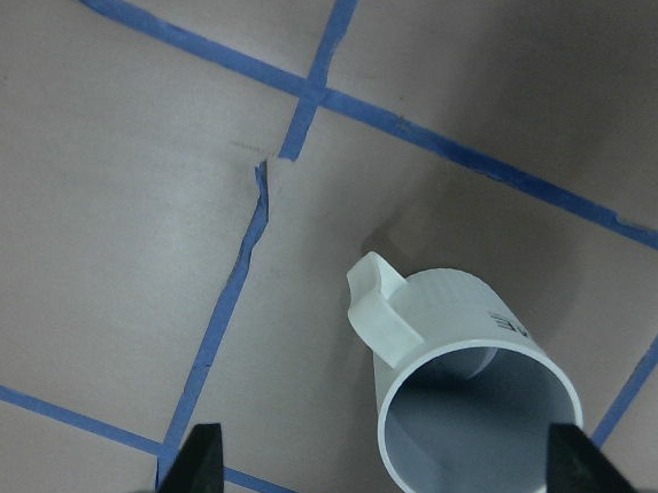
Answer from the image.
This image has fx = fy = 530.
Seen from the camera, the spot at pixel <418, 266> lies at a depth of 29.6 cm.
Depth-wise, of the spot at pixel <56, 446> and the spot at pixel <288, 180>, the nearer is the spot at pixel <288, 180>.
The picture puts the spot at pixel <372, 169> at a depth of 28.1 cm.
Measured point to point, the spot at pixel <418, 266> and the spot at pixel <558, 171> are 8.9 cm apart.
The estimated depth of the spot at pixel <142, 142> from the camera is 28.0 cm.
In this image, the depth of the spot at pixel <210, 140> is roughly 27.8 cm.
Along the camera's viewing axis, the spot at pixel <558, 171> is 27.8 cm out.
